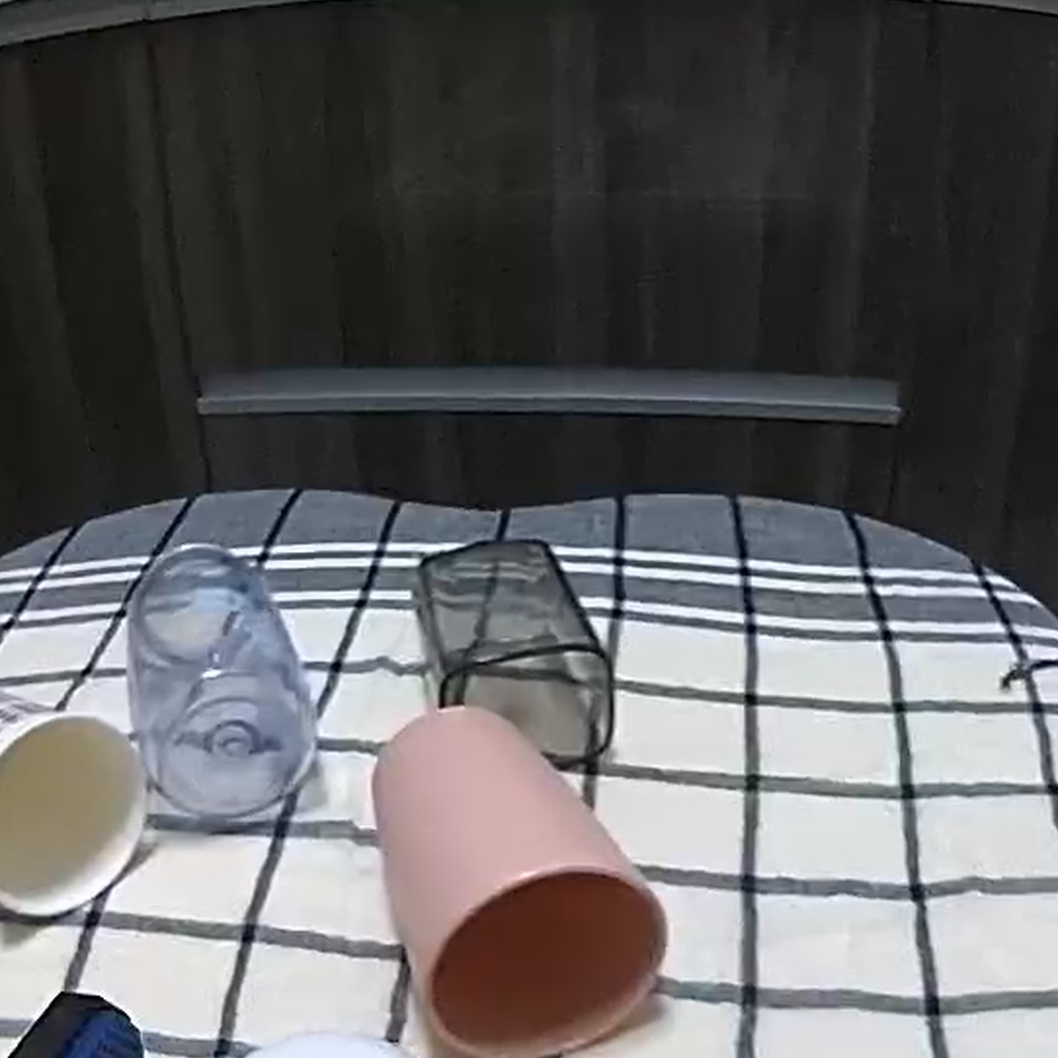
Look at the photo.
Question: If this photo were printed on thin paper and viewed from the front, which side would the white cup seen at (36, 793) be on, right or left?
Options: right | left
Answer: left

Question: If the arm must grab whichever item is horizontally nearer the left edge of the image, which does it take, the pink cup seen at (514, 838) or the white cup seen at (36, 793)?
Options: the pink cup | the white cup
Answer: the white cup

